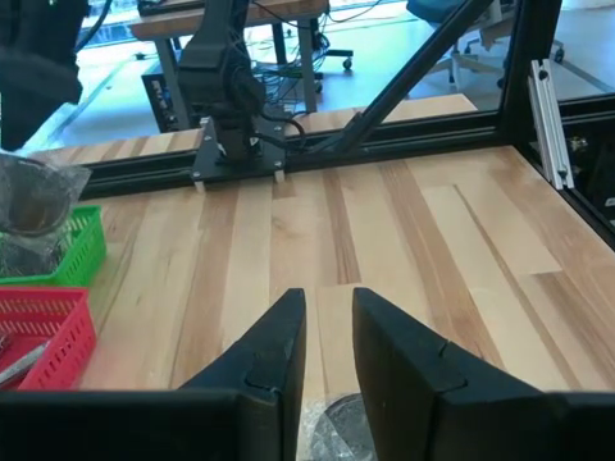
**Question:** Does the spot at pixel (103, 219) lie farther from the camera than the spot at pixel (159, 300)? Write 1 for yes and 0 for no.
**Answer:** 1

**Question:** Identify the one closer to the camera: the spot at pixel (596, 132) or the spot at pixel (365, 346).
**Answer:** the spot at pixel (365, 346)

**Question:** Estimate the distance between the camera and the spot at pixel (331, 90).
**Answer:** 2868mm

